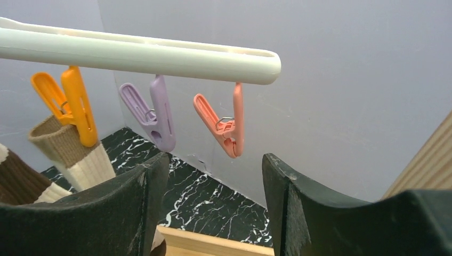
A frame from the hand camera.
Suppose the picture is reflected across a vertical line. Would the brown-and-beige banded sock located at (x=27, y=189) then sit to the right or left of the orange clip located at (x=226, y=130)?
=> right
If you kept only the pixel columns with index above width / 2, would the purple clip located at (x=154, y=119) still be visible?
=> no
With x increasing to the right across the image, is the x-coordinate of the brown-and-beige banded sock located at (x=27, y=189) greater than that of the purple clip located at (x=154, y=119)?
=> no
When handing tools across in bottom-to-top image order, which of the brown-and-beige banded sock located at (x=27, y=189) or the orange clip located at (x=226, y=130) passes over last?
=> the orange clip
Which of the orange clip located at (x=226, y=130) or the brown-and-beige banded sock located at (x=27, y=189) would a wiper moving upward from the image's bottom border reach sooner?
=> the brown-and-beige banded sock
